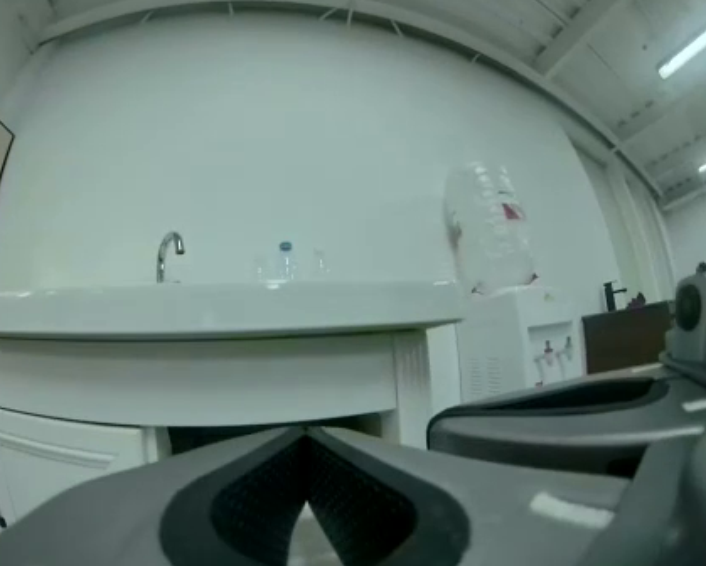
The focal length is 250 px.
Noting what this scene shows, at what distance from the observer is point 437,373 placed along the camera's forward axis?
2.729 ft

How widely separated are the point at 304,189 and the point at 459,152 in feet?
2.650

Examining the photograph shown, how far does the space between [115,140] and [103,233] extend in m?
0.430

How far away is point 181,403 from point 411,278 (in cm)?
77.9

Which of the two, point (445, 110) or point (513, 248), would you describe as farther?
point (445, 110)

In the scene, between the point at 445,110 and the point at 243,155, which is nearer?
the point at 243,155

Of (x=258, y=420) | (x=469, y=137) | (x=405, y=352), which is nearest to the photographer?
(x=258, y=420)

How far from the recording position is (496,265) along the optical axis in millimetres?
778

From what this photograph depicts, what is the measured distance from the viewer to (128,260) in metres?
0.601

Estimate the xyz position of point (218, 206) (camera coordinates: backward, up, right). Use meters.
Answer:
(-0.737, 0.259, -0.429)

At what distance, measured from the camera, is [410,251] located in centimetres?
90.7

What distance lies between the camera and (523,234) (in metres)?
0.774

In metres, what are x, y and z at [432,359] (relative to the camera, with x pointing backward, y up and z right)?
(-0.836, -0.253, 0.271)

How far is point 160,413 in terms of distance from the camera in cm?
19.9

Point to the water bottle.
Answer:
[497,214]

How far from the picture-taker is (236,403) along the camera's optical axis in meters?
0.231

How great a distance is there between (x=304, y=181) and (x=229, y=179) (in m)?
0.258

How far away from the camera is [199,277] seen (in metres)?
0.666
